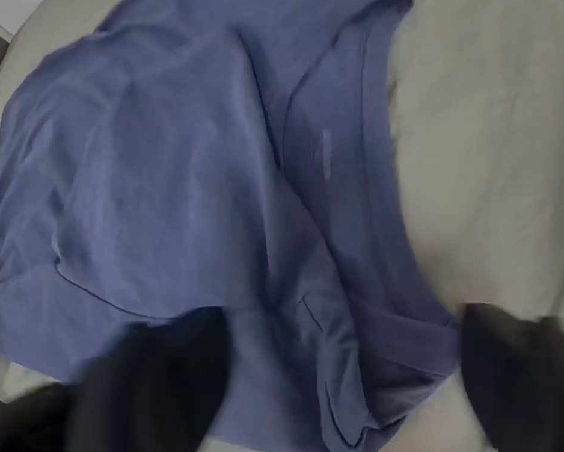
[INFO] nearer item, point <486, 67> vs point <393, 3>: Point <486, 67>
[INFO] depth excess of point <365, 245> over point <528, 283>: 0.037 meters
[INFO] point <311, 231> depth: 0.164 meters
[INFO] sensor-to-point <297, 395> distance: 0.156 meters
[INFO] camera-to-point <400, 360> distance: 0.145 meters
